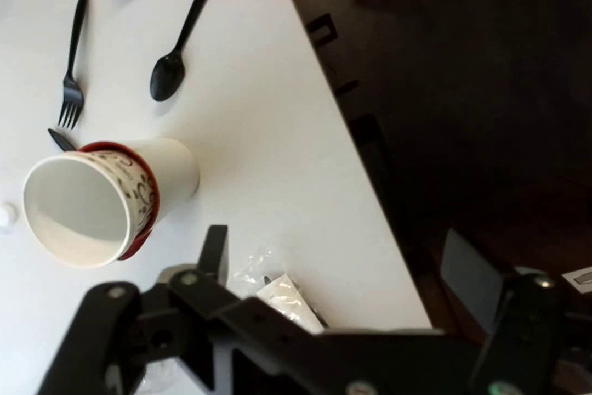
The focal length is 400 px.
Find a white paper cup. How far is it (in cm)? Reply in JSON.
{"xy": [102, 192], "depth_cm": 33.5}
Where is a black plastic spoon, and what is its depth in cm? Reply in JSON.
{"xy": [168, 72], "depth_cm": 39.1}
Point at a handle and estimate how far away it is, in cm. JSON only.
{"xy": [73, 43], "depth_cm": 41.1}
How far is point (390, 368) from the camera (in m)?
0.085
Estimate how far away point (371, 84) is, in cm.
115.4
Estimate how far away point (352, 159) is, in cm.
38.3
